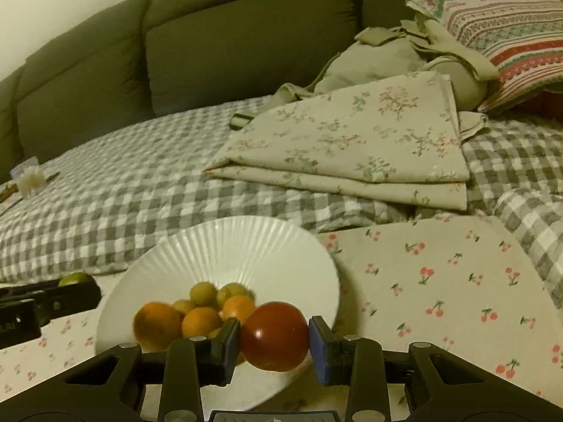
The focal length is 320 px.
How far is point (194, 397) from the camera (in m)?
0.065
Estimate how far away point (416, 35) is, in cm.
44.9
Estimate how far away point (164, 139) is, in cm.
58.8
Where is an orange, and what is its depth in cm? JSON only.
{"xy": [156, 321], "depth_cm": 23.3}
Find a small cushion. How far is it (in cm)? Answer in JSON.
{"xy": [474, 14], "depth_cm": 32.4}
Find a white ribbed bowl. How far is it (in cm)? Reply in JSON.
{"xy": [270, 255], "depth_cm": 29.3}
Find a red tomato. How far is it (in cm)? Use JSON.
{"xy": [275, 331], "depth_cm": 13.5}
